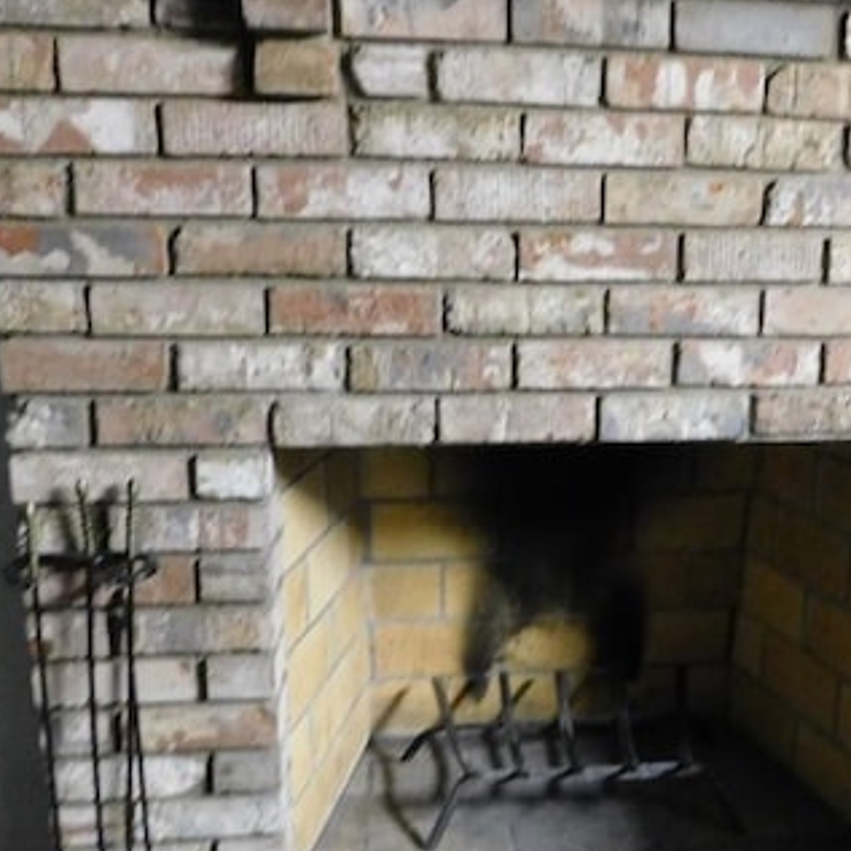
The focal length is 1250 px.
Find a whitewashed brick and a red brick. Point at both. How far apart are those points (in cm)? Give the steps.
Whitewashed brick: pixel (519, 76), depth ≈ 143.0 cm
Red brick: pixel (148, 65), depth ≈ 137.2 cm
Offset across the image ≈ 40.2 cm
Depth offset = 143.0 − 137.2 = 5.8 cm
Straight-line distance = √(offset across the image² + depth offset²) = √(40.2² + 5.8²) = 40.6 cm
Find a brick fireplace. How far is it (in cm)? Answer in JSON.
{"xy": [583, 296], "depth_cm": 149.9}
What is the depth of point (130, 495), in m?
1.449
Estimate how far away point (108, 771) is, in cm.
154.3
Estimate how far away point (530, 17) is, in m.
1.418
